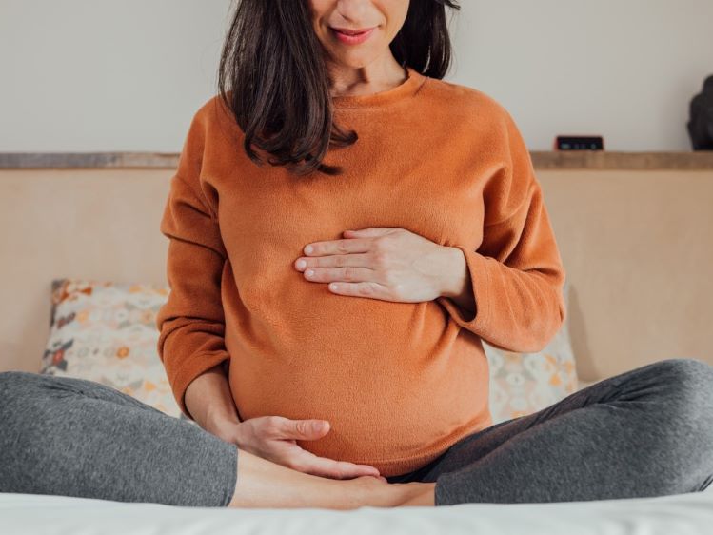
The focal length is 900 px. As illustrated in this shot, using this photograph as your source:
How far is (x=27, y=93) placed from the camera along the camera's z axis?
8.26ft

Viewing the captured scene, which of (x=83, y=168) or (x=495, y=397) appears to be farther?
(x=83, y=168)

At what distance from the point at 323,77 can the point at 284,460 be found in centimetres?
50

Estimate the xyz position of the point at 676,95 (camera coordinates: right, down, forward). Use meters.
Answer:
(0.91, -0.49, 2.57)

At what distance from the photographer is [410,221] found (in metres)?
1.14

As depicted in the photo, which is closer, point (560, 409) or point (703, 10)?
point (560, 409)

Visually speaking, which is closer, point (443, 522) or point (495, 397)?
point (443, 522)

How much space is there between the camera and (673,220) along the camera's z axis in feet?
8.10

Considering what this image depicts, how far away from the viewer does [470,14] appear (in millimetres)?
2601

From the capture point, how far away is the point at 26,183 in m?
2.42

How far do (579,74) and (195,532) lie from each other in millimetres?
2199

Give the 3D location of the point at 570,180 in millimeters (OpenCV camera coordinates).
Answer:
(583, -237, 2471)

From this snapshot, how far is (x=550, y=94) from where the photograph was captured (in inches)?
101

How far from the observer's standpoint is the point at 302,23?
1.20 m

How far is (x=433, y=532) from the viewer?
2.08 ft

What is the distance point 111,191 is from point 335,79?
131 centimetres

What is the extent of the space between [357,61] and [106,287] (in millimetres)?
1273

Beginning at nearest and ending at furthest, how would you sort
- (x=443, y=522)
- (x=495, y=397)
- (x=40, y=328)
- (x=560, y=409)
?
(x=443, y=522)
(x=560, y=409)
(x=495, y=397)
(x=40, y=328)

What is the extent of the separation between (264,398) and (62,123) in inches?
65.5

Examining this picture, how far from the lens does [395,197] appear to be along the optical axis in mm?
1140

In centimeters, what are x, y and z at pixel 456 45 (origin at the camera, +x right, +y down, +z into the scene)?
(29, -64, 260)

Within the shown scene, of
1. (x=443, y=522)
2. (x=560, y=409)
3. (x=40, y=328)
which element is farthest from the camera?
(x=40, y=328)

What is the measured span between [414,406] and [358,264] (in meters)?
0.18
